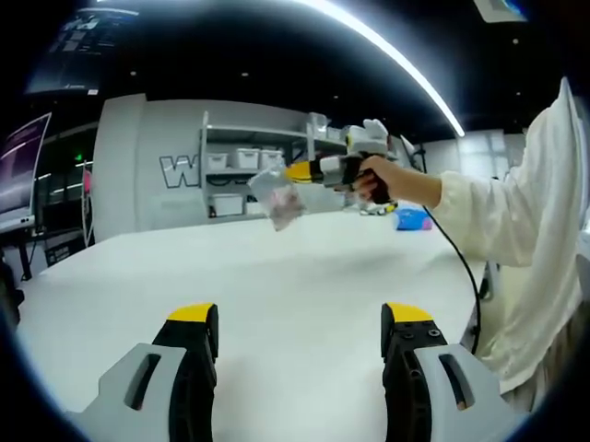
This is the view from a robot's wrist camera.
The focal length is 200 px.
[request] Would pixel x=186, y=274 be farther from the viewpoint than pixel x=254, y=150? Answer yes or no.
[reply] no
[request] Would pixel x=289, y=267 be farther from the viewpoint than pixel x=251, y=132? Answer yes or no.
[reply] no
[request] Would pixel x=171, y=283 be farther from the viewpoint than pixel x=161, y=241? Answer yes or no.
[reply] no
[request] Need depth of pixel x=285, y=292 from the camera.
[reply] 24.4 centimetres
[request] Work out how far pixel x=254, y=150 is from pixel x=251, y=132.
[reply] 25.1 centimetres
